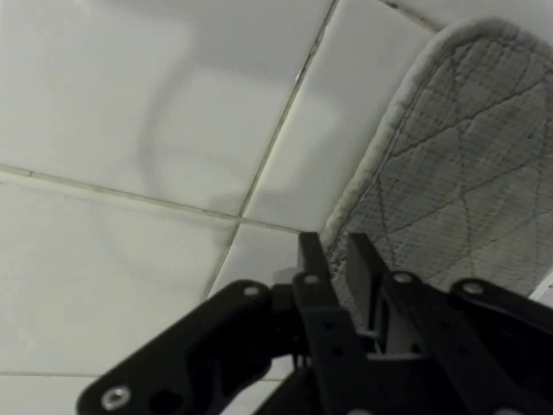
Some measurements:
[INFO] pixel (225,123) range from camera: 176 millimetres
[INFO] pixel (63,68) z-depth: 146 millimetres
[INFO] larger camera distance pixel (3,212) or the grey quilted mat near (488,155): the grey quilted mat near (488,155)
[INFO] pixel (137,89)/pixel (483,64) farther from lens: pixel (483,64)
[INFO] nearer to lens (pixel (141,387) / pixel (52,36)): pixel (141,387)
